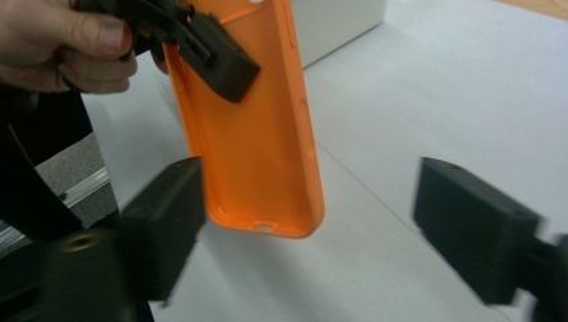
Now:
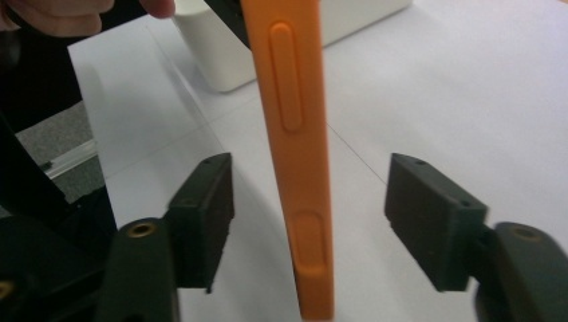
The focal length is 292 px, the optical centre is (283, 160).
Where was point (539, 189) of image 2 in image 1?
[501, 180]
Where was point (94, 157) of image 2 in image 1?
[106, 185]
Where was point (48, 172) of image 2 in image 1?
[65, 202]
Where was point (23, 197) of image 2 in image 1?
[45, 226]
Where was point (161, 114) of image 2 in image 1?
[163, 140]
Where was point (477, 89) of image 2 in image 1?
[444, 93]
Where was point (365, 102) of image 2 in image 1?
[344, 114]
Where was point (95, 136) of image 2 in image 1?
[107, 164]
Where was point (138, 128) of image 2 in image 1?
[144, 154]
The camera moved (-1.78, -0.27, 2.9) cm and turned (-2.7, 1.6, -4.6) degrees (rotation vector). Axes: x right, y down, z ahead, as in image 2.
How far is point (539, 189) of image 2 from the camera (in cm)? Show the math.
Match in image 1: (501, 180)
Lens distortion: small
With the camera's turn undone = (501, 180) rotated by (2.7, -1.6, 4.6) degrees = (486, 183)
Shift in x = 486 - 539 = -53 px
Pixels from centre = 486 - 283 = 203 px
Depth = (focal length * move right - pixels from centre * move ahead) / shift = (292 * (-1.78) - 203 * 2.9) / (-53) = (-519.76 - 588.7) / (-53) = -1108.46 / (-53) = 20.9 cm
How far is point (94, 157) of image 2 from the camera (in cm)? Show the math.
Match in image 1: (106, 185)
Lens distortion: small
With the camera's turn undone = (106, 185) rotated by (2.7, -1.6, 4.6) degrees = (94, 157)
Shift in x = 94 - 94 = 0 px, too small to triangulate
Depth by eye: about 119.2 cm
